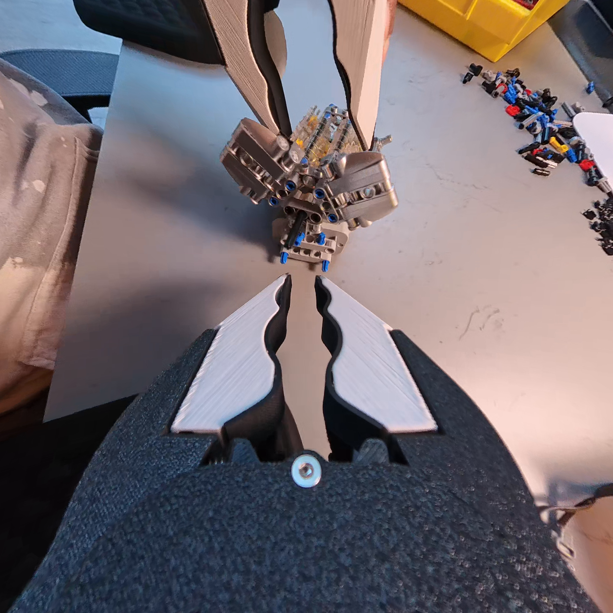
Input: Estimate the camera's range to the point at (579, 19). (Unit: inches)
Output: about 15.9 in
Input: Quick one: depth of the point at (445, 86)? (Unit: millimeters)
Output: about 306 mm
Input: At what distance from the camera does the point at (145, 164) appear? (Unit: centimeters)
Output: about 21.9 cm
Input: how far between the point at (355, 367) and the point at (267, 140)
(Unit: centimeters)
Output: about 11.5 cm
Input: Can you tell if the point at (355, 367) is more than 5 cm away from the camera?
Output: yes
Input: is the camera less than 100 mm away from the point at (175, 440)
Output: yes
